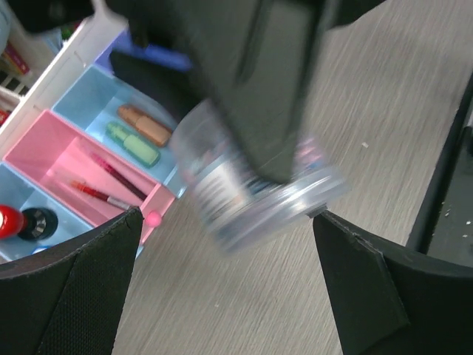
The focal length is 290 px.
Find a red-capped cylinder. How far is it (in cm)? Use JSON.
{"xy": [7, 220], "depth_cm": 29.2}
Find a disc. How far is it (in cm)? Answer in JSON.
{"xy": [259, 196], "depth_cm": 9.4}
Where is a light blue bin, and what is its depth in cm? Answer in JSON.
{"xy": [96, 100], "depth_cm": 38.2}
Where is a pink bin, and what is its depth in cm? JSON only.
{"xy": [55, 151], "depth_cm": 37.3}
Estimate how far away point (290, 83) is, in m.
0.100
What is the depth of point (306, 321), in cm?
33.8
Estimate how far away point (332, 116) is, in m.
0.406
